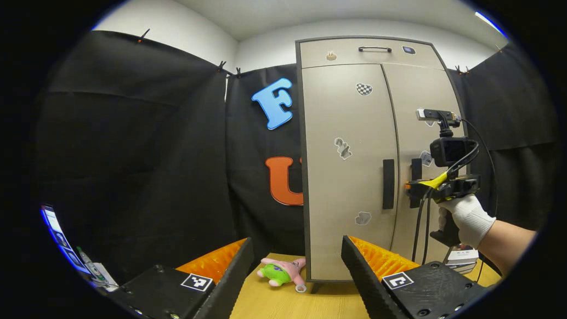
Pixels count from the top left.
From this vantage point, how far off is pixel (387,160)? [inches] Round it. 15 in.
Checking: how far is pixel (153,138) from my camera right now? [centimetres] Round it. 63 cm.
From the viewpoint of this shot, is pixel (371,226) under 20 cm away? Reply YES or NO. NO.
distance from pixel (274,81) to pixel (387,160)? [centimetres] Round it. 90 cm.
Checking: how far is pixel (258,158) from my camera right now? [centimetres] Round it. 100 cm.
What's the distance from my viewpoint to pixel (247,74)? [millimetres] 1062 mm.
